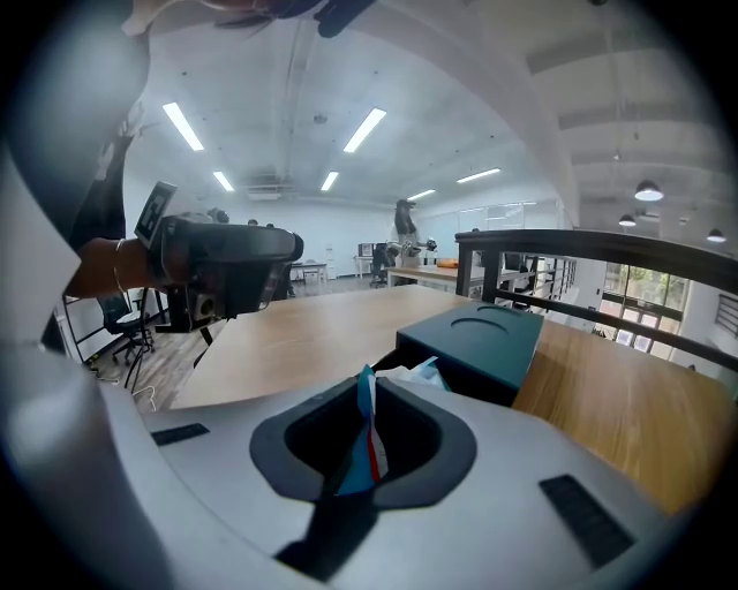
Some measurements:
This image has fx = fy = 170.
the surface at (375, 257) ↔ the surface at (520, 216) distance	13.5 feet
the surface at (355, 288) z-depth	15.9 feet
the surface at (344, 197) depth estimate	18.5 feet
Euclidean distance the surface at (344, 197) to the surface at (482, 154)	14.6 feet
